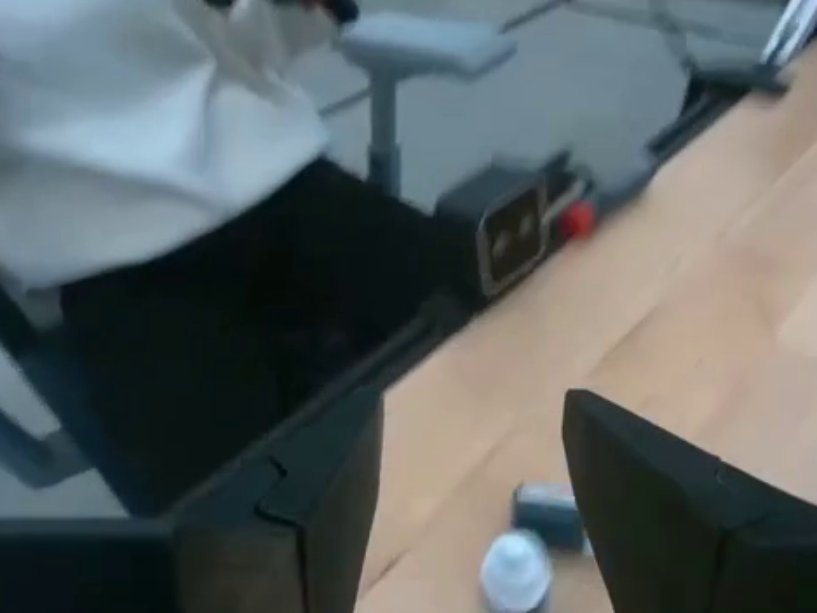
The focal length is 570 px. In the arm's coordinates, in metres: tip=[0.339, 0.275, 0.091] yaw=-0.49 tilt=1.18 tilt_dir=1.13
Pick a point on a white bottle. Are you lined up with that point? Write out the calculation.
White bottle: pixel (521, 561)
Going straight down, the gripper lands at: (492, 540)
Offset right in the picture ~ 0.007 m
Offset up in the picture ~ -0.005 m
Picture right, in the arm's axes = (cos(yaw), sin(yaw)) = (cos(-0.49), sin(-0.49)) = (0.882, -0.471)
Picture up, in the arm's axes = (-sin(yaw), cos(yaw)) = (0.471, 0.882)
Move = offset right * picture right + offset up * picture up = 0.007 * (0.882, -0.471) + (-0.005) * (0.471, 0.882) = (0.004, -0.008) m
New position = tip + move = (0.339, 0.275) + (0.004, -0.008) = (0.343, 0.267) m
Distance to move = sqrt(0.004**2 + (-0.008)**2) = 0.009 m
Lined up (within 0.02 m)? 0.009 < 0.02, so yes
